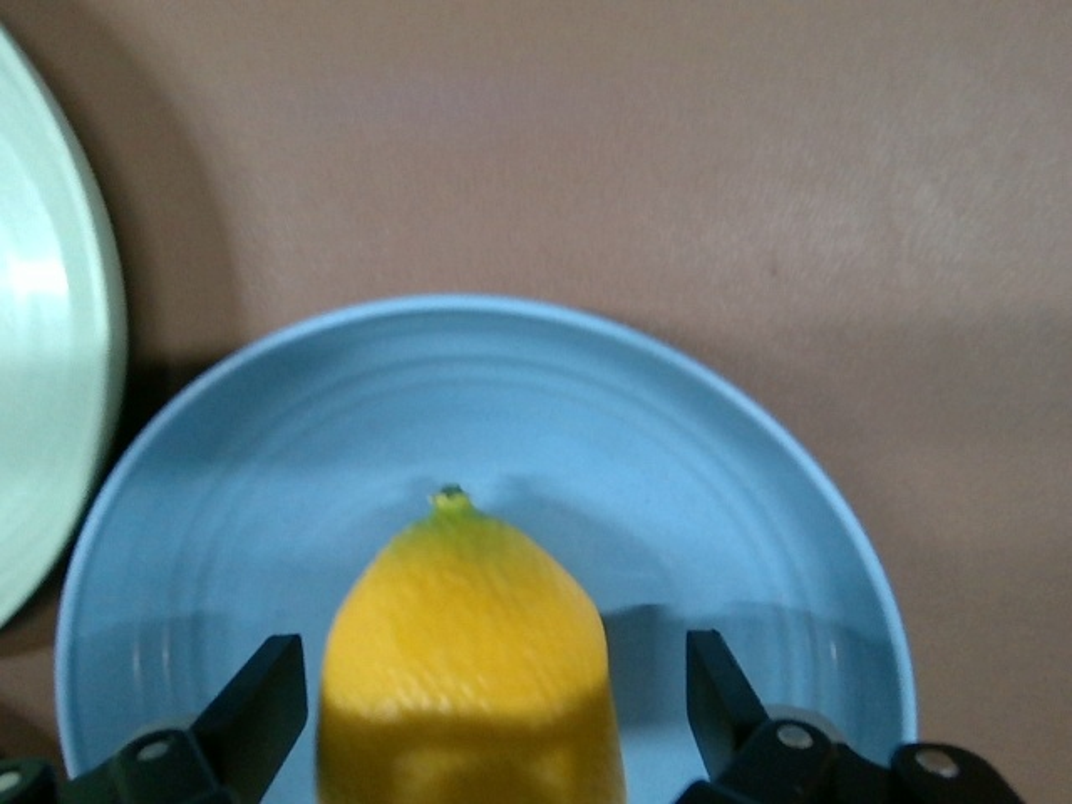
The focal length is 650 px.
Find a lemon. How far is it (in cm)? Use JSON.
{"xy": [466, 674], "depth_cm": 11.2}
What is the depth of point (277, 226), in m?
0.162
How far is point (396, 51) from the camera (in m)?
0.154
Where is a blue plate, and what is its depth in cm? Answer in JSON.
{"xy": [240, 518], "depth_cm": 15.9}
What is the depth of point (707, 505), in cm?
14.9
